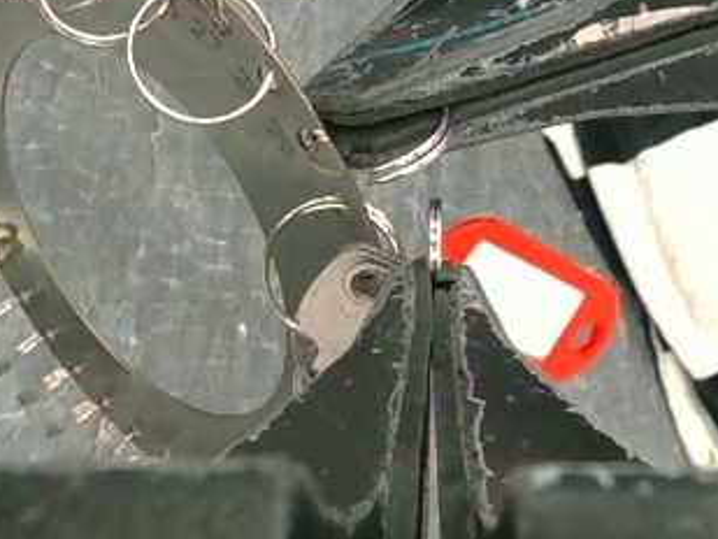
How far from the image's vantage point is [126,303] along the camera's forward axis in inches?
19.32

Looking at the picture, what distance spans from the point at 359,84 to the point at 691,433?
2.023ft

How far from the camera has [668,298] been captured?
67.5cm

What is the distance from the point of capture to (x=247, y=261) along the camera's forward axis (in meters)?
0.534

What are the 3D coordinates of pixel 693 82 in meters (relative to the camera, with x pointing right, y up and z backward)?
(0.054, 0.030, -0.156)

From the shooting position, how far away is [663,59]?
153 mm

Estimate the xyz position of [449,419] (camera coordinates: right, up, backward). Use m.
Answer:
(0.008, -0.013, -0.091)

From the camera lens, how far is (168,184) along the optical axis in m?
0.517

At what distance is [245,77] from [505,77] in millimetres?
43

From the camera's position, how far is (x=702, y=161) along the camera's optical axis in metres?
0.639

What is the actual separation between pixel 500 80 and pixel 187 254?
0.380 m

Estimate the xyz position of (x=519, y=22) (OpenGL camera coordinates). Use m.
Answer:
(0.025, 0.038, -0.150)

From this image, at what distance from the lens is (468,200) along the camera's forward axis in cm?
63.7

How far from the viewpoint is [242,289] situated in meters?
0.529

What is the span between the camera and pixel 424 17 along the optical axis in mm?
162

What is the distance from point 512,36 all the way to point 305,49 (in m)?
0.452

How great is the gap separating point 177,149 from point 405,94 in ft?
1.276

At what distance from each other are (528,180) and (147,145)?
27.4 cm
